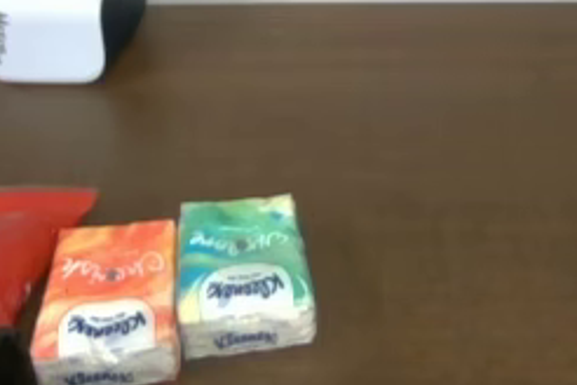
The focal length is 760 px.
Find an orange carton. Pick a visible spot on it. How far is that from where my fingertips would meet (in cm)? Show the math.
Where the fingertips would meet: pixel (397, 370), depth ≈ 9.5 cm
Orange carton: pixel (106, 343), depth ≈ 28.7 cm
Ahead = object depth - fingertip depth = 28.7 - 9.5 = 19.2 cm
Right of the fingertips ≈ -11.1 cm
Down from the fingertips ≈ 6.1 cm
Distance = sqrt(ahead^2 + right^2 + down^2) = sqrt(19.2^2 + (-11.1)^2 + 6.1^2) = 23.0 cm
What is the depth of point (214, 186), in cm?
41.4
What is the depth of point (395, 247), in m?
0.37
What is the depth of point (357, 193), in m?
0.41
